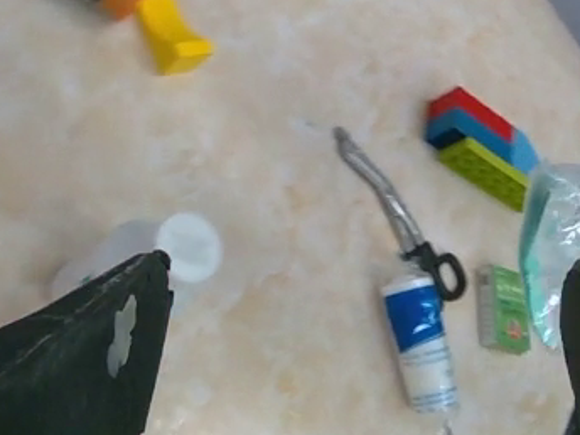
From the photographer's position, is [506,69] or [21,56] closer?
[21,56]

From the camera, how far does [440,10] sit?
0.61 metres

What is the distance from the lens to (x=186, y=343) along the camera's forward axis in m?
0.39

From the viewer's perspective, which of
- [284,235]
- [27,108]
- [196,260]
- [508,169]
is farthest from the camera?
[508,169]

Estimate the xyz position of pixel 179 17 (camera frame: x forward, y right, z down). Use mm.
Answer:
(437, -65, -119)

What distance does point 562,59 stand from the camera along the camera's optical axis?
710 millimetres

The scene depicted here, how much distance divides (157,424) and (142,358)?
24.8 centimetres

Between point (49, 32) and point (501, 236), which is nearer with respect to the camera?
point (49, 32)

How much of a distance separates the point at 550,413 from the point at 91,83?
0.40m

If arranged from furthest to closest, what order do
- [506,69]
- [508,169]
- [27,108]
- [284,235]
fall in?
[506,69] → [508,169] → [284,235] → [27,108]

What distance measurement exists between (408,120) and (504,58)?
0.544ft

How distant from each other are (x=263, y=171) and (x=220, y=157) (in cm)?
3.1

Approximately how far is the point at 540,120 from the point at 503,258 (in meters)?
0.16

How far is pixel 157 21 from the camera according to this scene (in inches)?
16.66

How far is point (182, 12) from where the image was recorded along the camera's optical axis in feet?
1.48

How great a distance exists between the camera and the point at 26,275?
1.163 feet

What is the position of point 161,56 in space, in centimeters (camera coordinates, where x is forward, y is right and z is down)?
(42.4, -7.3, -9.3)

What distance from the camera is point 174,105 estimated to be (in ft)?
1.41

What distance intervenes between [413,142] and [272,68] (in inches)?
5.03

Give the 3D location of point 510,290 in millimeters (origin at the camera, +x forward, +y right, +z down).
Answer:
(529, 163, 54)

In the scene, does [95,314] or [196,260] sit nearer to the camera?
[95,314]

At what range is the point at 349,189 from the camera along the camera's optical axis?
1.604 ft

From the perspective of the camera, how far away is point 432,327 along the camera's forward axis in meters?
0.45
